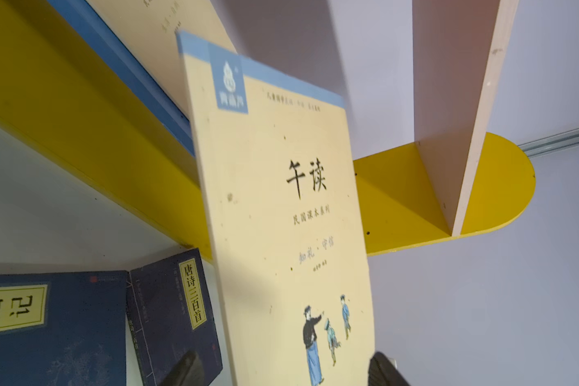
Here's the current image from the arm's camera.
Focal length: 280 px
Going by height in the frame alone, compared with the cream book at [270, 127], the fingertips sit lower.
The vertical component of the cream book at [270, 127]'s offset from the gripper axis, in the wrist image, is 5.5 centimetres up.
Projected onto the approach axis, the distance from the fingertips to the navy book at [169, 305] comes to 21.5 centimetres.
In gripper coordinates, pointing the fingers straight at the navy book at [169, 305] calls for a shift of 15.7 centimetres left and 19.4 centimetres down.
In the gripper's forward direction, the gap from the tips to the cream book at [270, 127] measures 9.3 centimetres.
